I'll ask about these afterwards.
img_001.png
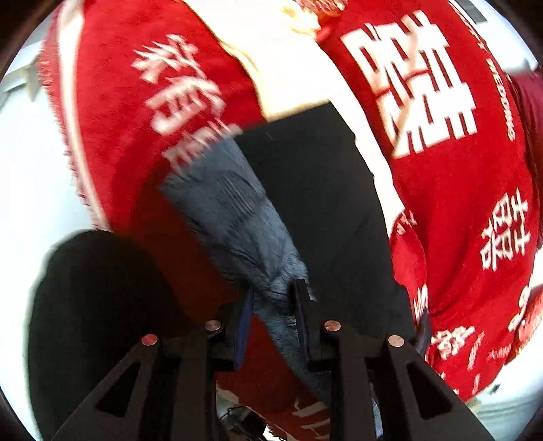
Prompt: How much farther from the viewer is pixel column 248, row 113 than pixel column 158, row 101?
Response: 3.2 cm

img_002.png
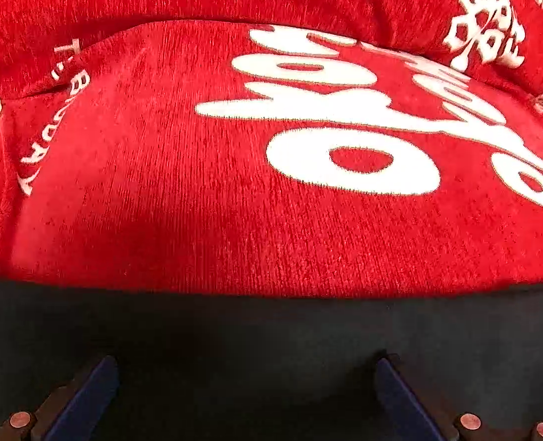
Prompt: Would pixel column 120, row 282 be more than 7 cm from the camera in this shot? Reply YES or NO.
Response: YES

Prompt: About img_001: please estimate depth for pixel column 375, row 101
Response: 37.8 cm

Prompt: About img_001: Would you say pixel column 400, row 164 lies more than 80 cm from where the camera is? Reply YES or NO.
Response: NO

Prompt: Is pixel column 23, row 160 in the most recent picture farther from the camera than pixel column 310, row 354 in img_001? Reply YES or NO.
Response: YES

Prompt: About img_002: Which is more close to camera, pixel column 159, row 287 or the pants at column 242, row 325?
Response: The pants at column 242, row 325

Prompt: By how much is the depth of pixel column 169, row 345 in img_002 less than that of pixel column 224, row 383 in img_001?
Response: 6.1 cm

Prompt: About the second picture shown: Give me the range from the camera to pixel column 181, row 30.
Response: 25.4 cm

